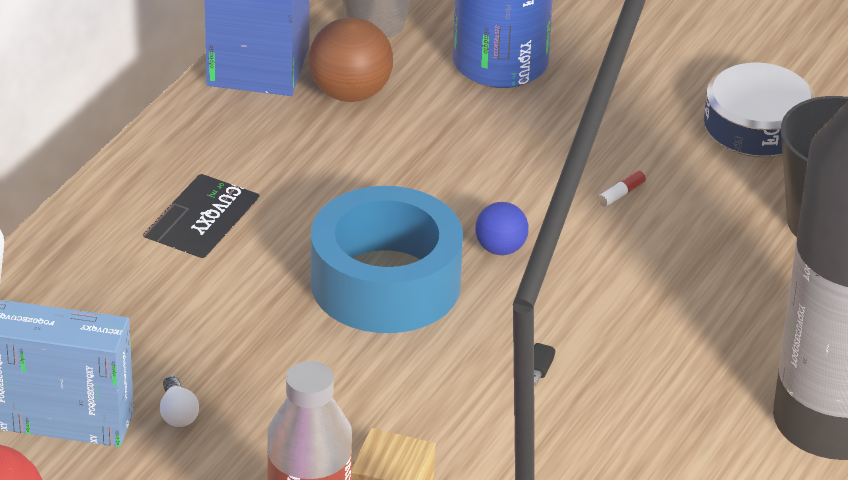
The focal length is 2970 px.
Checking the bottle at (309,429) against the ball at (351,59), the one with less depth is the bottle.
From where the picture was taken, the surface at (585,112) is about 173 centimetres away.
The camera depth at the surface at (0,366) is 202 centimetres.
In camera coordinates, the can at (752,107) has a depth of 231 centimetres.
Along the camera's viewing axis, the surface at (834,151) is 192 centimetres out.
